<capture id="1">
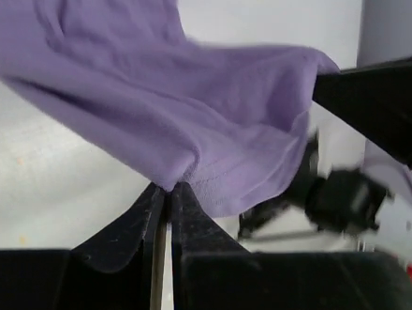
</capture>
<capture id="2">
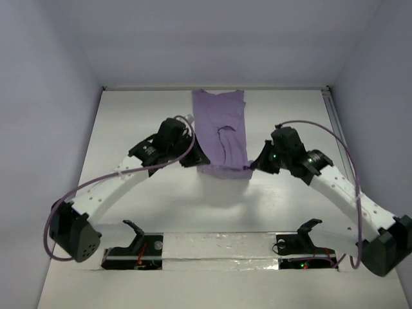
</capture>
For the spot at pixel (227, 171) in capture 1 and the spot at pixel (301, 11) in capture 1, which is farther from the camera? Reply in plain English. Of the spot at pixel (227, 171) in capture 1 and the spot at pixel (301, 11) in capture 1, the one with the larger depth is the spot at pixel (301, 11) in capture 1.
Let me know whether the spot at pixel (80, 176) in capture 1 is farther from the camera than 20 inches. No
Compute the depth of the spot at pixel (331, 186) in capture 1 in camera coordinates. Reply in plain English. The spot at pixel (331, 186) in capture 1 appears at a camera distance of 19.3 inches.
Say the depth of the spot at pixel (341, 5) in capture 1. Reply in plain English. The range from the camera to the spot at pixel (341, 5) in capture 1 is 22.7 inches.
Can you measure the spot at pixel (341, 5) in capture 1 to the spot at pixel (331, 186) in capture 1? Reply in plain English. The distance from the spot at pixel (341, 5) in capture 1 to the spot at pixel (331, 186) in capture 1 is 11.6 inches.
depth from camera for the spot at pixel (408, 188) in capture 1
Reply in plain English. Seen from the camera, the spot at pixel (408, 188) in capture 1 lies at a depth of 29.9 inches.
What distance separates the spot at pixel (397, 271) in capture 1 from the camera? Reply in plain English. The depth of the spot at pixel (397, 271) in capture 1 is 1.3 inches.
